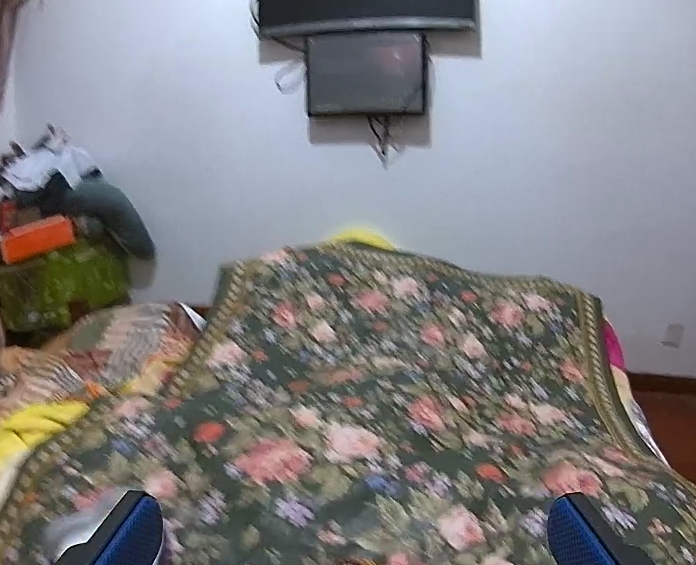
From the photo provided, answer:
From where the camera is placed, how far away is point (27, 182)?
1.410 metres

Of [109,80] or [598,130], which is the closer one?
[598,130]

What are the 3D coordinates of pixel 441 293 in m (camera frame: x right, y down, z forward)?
(0.176, 0.018, 0.862)

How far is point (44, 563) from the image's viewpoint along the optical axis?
0.250 m

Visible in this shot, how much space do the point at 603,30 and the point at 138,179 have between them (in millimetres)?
1864

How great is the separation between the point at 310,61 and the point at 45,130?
1.143 meters

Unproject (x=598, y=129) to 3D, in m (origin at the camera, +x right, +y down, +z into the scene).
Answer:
(0.858, -0.574, 1.383)

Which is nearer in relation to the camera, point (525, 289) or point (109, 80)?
point (525, 289)

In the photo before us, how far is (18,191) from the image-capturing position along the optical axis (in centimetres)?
141.4

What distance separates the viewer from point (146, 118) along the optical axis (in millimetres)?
1675

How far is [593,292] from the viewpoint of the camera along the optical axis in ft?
5.097

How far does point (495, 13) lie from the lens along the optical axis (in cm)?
134.4

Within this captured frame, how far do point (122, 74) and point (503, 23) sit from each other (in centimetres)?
147.0

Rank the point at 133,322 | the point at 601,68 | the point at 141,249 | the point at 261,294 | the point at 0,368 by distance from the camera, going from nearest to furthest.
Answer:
1. the point at 261,294
2. the point at 0,368
3. the point at 133,322
4. the point at 601,68
5. the point at 141,249

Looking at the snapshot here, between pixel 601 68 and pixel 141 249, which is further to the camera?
pixel 141 249

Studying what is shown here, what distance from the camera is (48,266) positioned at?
1.411 m

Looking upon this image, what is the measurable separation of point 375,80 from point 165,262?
3.630ft

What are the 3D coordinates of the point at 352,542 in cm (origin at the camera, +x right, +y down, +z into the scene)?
(0.4, 19.0, 30.2)

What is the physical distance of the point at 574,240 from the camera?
4.975 feet

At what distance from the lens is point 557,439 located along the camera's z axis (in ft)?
1.826

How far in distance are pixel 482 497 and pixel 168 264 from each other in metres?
1.769

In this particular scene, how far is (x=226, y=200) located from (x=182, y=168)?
233mm

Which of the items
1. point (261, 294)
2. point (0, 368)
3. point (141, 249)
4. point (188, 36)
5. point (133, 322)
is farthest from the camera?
point (141, 249)
